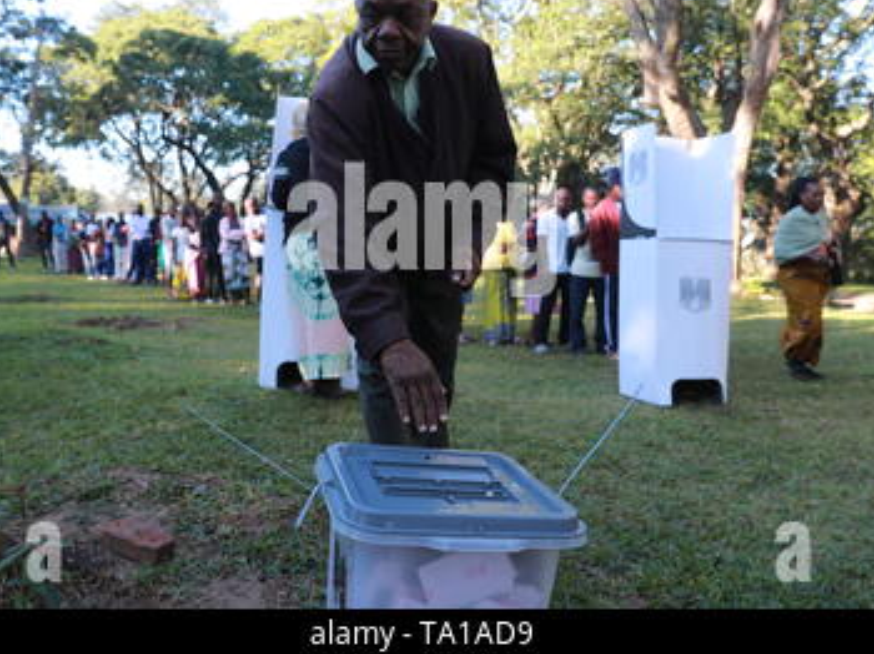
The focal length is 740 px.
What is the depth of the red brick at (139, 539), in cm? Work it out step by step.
Opposite edges: (97, 538), (175, 538)
Physical size ≈ 26.4 cm
Size in pixels = 175 − 97 = 78 px
Distance from the camera = focal length × physical size / size in pixels = 740 × 26.4 / 78 = 250.5 cm
